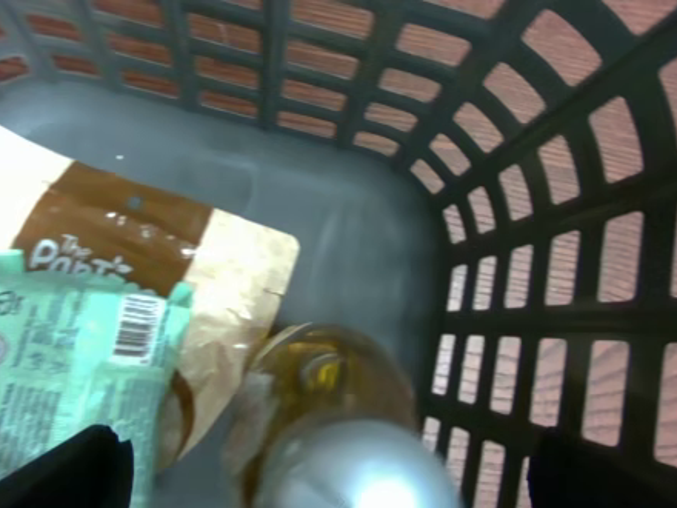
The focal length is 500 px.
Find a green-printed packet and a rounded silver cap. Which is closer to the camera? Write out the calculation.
Green-printed packet: pixel (68, 364), depth ~ 18.4 cm
Rounded silver cap: pixel (359, 494), depth ~ 6.9 cm
Depths: 6.9 < 18.4
Closer: rounded silver cap
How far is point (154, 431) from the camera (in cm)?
18.8
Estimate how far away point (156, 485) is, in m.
0.22
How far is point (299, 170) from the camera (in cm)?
24.4
